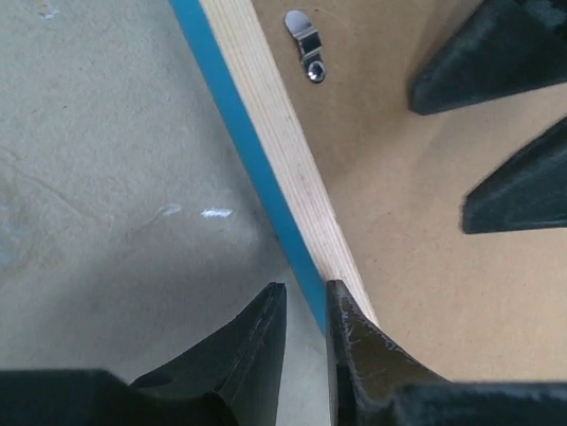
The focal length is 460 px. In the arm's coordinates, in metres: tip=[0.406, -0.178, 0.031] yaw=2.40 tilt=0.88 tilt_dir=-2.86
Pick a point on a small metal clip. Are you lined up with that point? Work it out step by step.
Small metal clip: pixel (299, 28)
Where the gripper would land, going straight down: (289, 282)
Error right in the image ≈ 0.000 m
Error up in the image ≈ 0.083 m
Image right, in the arm's axes = (cos(yaw), sin(yaw)) = (cos(2.40), sin(2.40)) = (-0.737, 0.675)
Image up, in the arm's axes = (-sin(yaw), cos(yaw)) = (-0.675, -0.737)
Move = error right × image right + error up × image up = 0.000 × (-0.737, 0.675) + 0.083 × (-0.675, -0.737) = (-0.056, -0.061) m
Target = tip + move = (0.406, -0.178) + (-0.056, -0.061) = (0.350, -0.239) m
Length of the move = √((-0.056)² + (-0.061)²) = 0.083 m
Lined up (within 0.02 m)? 0.083 ≥ 0.02, so no
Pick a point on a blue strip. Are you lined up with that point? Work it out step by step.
Blue strip: pixel (278, 211)
Where the gripper would land, going straight down: (289, 282)
Error right in the image ≈ -0.007 m
Error up in the image ≈ 0.026 m
Image right, in the arm's axes = (cos(yaw), sin(yaw)) = (cos(2.40), sin(2.40)) = (-0.737, 0.675)
Image up, in the arm's axes = (-sin(yaw), cos(yaw)) = (-0.675, -0.737)
Move = error right × image right + error up × image up = -0.007 × (-0.737, 0.675) + 0.026 × (-0.675, -0.737) = (-0.012, -0.024) m
Target = tip + move = (0.406, -0.178) + (-0.012, -0.024) = (0.394, -0.202) m
Length of the move = √((-0.012)² + (-0.024)²) = 0.027 m
Lined up (within 0.02 m)? 0.027 ≥ 0.02, so no
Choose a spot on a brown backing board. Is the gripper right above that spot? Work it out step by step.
Brown backing board: pixel (549, 303)
Where the gripper would land, going straight down: (289, 282)
Error right in the image ≈ 0.156 m
Error up in the image ≈ -0.034 m
Image right, in the arm's axes = (cos(yaw), sin(yaw)) = (cos(2.40), sin(2.40)) = (-0.737, 0.675)
Image up, in the arm's axes = (-sin(yaw), cos(yaw)) = (-0.675, -0.737)
Move = error right × image right + error up × image up = 0.156 × (-0.737, 0.675) + (-0.034) × (-0.675, -0.737) = (-0.092, 0.130) m
Target = tip + move = (0.406, -0.178) + (-0.092, 0.130) = (0.314, -0.048) m
Length of the move = √((-0.092)² + 0.130²) = 0.159 m
Lined up (within 0.02 m)? 0.159 ≥ 0.02, so no
